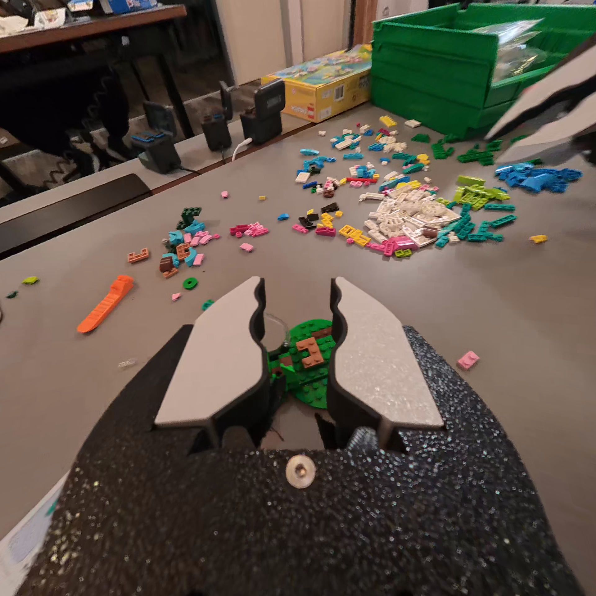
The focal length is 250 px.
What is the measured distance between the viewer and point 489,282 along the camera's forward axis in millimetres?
245

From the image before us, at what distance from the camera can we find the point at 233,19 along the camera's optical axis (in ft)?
9.95

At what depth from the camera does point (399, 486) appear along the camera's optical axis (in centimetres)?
4.7

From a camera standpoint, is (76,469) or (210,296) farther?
(210,296)

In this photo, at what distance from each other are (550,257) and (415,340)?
28.2cm

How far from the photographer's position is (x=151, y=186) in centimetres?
43.1

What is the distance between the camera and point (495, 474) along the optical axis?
5.3 centimetres

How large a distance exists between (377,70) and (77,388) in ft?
2.35

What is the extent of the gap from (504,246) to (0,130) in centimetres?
419.3

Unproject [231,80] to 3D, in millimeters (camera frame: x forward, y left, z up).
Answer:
(3398, 905, 2955)

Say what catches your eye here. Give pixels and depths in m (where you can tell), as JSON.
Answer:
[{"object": "small green ring", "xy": [190, 283]}, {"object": "grey table", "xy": [419, 322]}, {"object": "round green plate", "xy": [309, 380], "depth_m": 0.196}, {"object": "yellow box", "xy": [322, 87], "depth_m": 0.493}, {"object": "green bin", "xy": [435, 74], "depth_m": 0.411}, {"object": "pink brick", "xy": [468, 359], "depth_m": 0.199}]

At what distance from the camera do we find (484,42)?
0.33m

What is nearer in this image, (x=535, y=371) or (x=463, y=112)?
(x=535, y=371)

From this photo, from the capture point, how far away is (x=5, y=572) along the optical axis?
0.484 feet

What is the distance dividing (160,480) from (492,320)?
26.4 cm

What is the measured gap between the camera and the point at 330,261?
28.3 centimetres

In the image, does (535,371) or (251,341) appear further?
(535,371)

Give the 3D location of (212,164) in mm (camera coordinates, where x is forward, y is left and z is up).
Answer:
(463, 158, 246)
